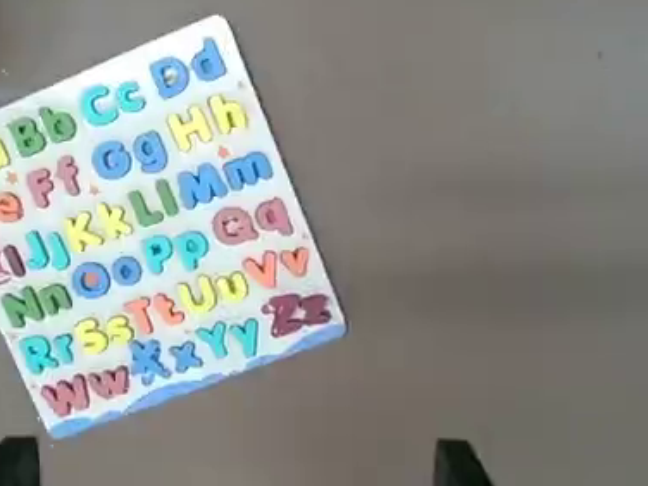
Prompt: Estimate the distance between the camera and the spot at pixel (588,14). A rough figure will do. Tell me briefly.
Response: Approximately 573 millimeters.

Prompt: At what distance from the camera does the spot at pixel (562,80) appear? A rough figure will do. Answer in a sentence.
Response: The camera is 582 millimeters from the spot at pixel (562,80).

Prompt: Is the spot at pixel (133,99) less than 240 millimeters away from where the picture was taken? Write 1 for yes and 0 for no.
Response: 0

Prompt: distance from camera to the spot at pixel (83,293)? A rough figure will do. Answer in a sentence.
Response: It's 598 millimeters away.

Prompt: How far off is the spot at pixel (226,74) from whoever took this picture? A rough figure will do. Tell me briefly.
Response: About 568 millimeters.

